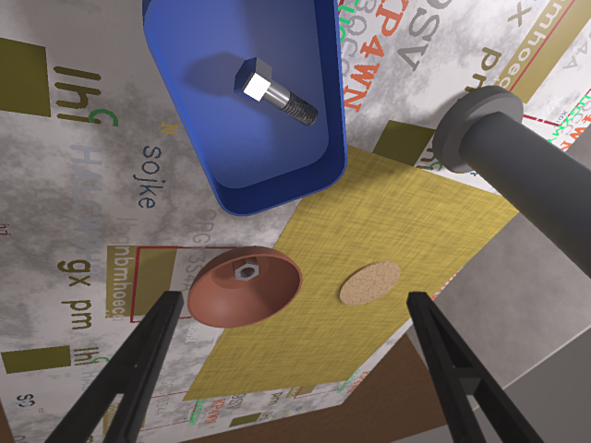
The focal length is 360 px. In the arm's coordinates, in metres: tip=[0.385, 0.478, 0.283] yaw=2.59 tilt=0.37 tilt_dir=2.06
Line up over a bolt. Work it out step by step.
Bolt: at (262, 86)
Where the gripper would land: (199, 52)
Error right in the picture: about 0.036 m
Error up in the picture: about -0.018 m
Picture right, in the arm's axes = (cos(yaw), sin(yaw)) = (cos(2.59), sin(2.59)) = (-0.852, 0.524)
Picture up, in the arm's axes = (-sin(yaw), cos(yaw)) = (-0.524, -0.852)
Move = error right * picture right + error up * picture up = 0.036 * (-0.852, 0.524) + (-0.018) * (-0.524, -0.852) = (-0.021, 0.034) m
Target = tip + move = (0.385, 0.478) + (-0.021, 0.034) = (0.364, 0.512) m
Distance to move = sqrt((-0.021)^2 + 0.034^2) = 0.040 m
Lined up already (within 0.02 m)? 0.040 >= 0.02, so no
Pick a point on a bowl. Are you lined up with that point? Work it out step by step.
Bowl: at (243, 297)
Where the gripper would land: (199, 52)
Error right in the picture: about 0.000 m
Error up in the picture: about -0.275 m
Picture right, in the arm's axes = (cos(yaw), sin(yaw)) = (cos(2.59), sin(2.59)) = (-0.852, 0.524)
Picture up, in the arm's axes = (-sin(yaw), cos(yaw)) = (-0.524, -0.852)
Move = error right * picture right + error up * picture up = 0.000 * (-0.852, 0.524) + (-0.275) * (-0.524, -0.852) = (0.144, 0.234) m
Target = tip + move = (0.385, 0.478) + (0.144, 0.234) = (0.529, 0.712) m
Distance to move = sqrt(0.144^2 + 0.234^2) = 0.275 m
Lined up (within 0.02 m)? 0.275 >= 0.02, so no
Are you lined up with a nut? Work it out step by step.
Nut: at (247, 271)
Where the gripper would land: (199, 52)
Error right in the picture: about 0.009 m
Error up in the picture: about -0.230 m
Picture right, in the arm's axes = (cos(yaw), sin(yaw)) = (cos(2.59), sin(2.59)) = (-0.852, 0.524)
Picture up, in the arm's axes = (-sin(yaw), cos(yaw)) = (-0.524, -0.852)
Move = error right * picture right + error up * picture up = 0.009 * (-0.852, 0.524) + (-0.230) * (-0.524, -0.852) = (0.113, 0.201) m
Target = tip + move = (0.385, 0.478) + (0.113, 0.201) = (0.498, 0.679) m
Distance to move = sqrt(0.113^2 + 0.201^2) = 0.231 m
Lined up (within 0.02 m)? 0.231 >= 0.02, so no
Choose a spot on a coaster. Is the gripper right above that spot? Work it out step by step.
Coaster: at (369, 282)
Where the gripper would land: (199, 52)
Error right in the picture: about 0.179 m
Error up in the picture: about -0.333 m
Picture right, in the arm's axes = (cos(yaw), sin(yaw)) = (cos(2.59), sin(2.59)) = (-0.852, 0.524)
Picture up, in the arm's axes = (-sin(yaw), cos(yaw)) = (-0.524, -0.852)
Move = error right * picture right + error up * picture up = 0.179 * (-0.852, 0.524) + (-0.333) * (-0.524, -0.852) = (0.022, 0.378) m
Target = tip + move = (0.385, 0.478) + (0.022, 0.378) = (0.407, 0.856) m
Distance to move = sqrt(0.022^2 + 0.378^2) = 0.379 m
Lined up (within 0.02 m)? 0.379 >= 0.02, so no
